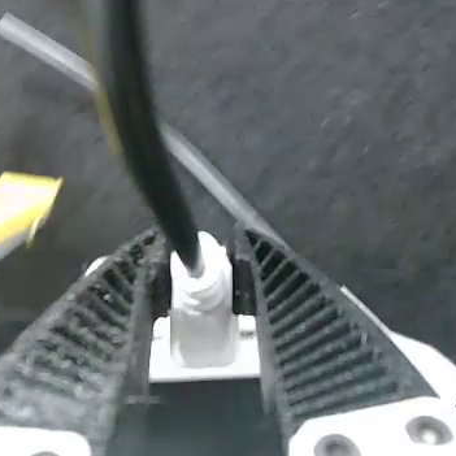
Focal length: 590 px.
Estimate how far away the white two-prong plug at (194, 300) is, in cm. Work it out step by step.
True span ≈ 1.3 cm
Endpoints: (171, 301), (231, 299)
Apparent span = sqrt((231 - 171)^2 + (301 - 299)^2) = 60 px
Depth = focal length * true span / apparent span = 590 * 1.3 / 60 = 12.8 cm
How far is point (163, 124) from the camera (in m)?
0.191
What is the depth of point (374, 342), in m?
0.094
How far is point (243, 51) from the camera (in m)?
0.194
